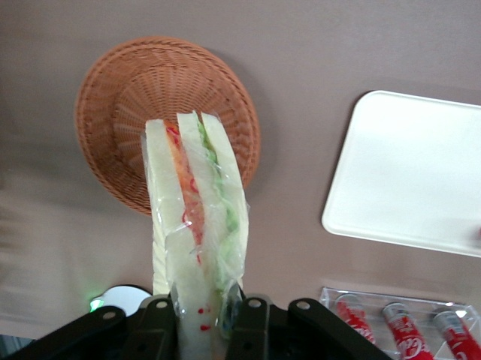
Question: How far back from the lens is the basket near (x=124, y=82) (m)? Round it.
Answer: about 0.46 m

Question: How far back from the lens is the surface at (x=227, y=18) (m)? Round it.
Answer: about 0.43 m

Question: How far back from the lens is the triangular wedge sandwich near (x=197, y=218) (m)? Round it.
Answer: about 0.12 m

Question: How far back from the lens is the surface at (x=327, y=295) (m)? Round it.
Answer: about 0.63 m

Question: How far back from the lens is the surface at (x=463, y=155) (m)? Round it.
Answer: about 0.48 m

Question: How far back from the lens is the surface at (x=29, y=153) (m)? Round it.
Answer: about 0.55 m

